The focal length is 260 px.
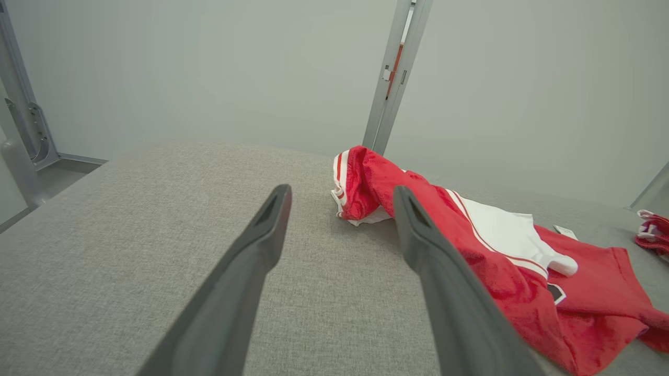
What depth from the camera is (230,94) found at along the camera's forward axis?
2.276 ft

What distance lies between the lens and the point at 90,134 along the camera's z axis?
2.480ft

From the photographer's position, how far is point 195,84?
681 millimetres

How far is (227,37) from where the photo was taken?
24.56 inches

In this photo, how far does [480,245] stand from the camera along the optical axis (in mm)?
238

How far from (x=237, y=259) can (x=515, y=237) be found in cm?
35.7

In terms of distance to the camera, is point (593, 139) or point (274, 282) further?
point (593, 139)

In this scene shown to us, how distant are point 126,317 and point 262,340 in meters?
0.099

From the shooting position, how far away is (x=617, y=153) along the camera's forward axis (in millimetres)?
751

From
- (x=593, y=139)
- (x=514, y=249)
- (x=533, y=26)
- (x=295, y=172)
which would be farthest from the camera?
(x=593, y=139)

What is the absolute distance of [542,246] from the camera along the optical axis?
0.299 m

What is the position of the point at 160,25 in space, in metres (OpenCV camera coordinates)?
(-0.426, -0.379, 0.611)

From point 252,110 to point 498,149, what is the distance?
2.399 ft

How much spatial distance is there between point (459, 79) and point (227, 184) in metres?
0.635

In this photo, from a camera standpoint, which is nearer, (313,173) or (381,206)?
(381,206)

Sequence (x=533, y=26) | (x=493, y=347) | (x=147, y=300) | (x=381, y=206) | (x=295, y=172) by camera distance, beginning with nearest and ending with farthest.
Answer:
(x=493, y=347) → (x=147, y=300) → (x=381, y=206) → (x=295, y=172) → (x=533, y=26)

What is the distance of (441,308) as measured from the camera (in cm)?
6.3

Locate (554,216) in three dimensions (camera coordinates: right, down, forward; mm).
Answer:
(362, 61, 406)

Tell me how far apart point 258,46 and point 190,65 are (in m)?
0.191

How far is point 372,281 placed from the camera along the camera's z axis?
234mm

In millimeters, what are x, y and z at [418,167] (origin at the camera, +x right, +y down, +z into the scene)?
(262, -37, 789)

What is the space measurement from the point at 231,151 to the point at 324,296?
0.291 m

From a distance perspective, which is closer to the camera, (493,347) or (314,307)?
(493,347)
